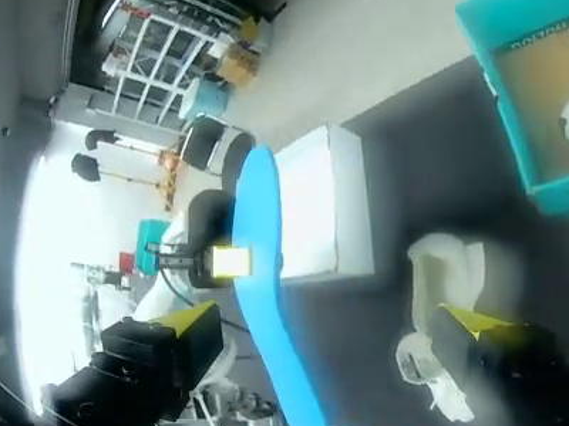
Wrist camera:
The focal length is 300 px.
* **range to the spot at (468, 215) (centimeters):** 40
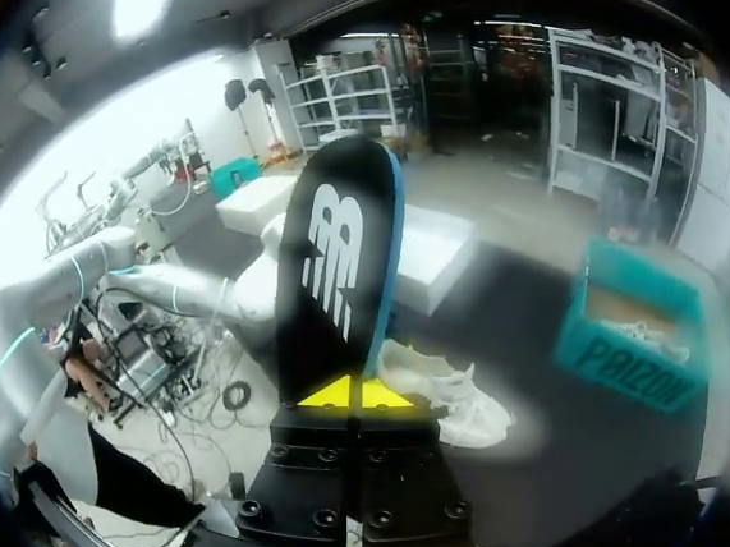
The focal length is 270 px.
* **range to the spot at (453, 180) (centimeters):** 283
